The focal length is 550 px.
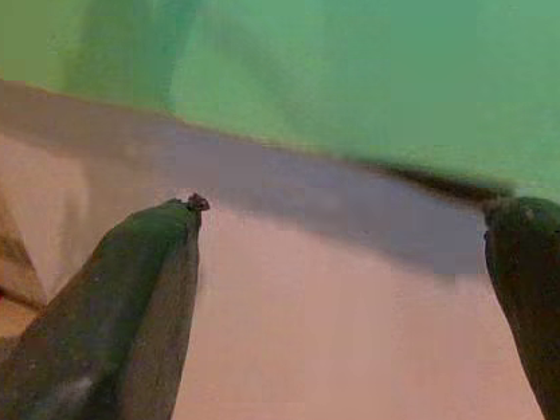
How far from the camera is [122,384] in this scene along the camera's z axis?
0.065 metres

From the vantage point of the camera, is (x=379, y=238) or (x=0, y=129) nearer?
(x=379, y=238)

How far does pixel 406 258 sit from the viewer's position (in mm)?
320

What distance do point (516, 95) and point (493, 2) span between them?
0.129ft

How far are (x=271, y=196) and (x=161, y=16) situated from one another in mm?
127

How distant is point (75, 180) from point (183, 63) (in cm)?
19.5

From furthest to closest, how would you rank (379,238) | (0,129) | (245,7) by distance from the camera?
(0,129), (379,238), (245,7)

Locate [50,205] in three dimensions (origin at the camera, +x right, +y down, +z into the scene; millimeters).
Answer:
(-198, -4, 477)

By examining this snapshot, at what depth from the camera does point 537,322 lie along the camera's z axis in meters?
0.083

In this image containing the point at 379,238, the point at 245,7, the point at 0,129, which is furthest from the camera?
the point at 0,129

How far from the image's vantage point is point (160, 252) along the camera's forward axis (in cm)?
8.1

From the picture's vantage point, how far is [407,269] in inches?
12.76

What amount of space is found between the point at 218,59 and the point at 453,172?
12.8 cm

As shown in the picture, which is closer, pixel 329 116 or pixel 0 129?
pixel 329 116

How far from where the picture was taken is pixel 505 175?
0.233 metres

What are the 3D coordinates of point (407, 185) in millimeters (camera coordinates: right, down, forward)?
(68, -13, 285)

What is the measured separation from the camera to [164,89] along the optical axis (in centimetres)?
30.0

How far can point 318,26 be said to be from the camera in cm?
23.3

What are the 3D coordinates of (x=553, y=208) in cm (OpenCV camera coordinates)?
(4.3, 0.0, 8.3)

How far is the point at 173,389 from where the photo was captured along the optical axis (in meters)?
0.088

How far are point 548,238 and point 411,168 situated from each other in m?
0.180

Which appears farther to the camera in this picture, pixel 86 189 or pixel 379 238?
pixel 86 189

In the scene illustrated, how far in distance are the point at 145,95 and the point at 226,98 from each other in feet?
0.185
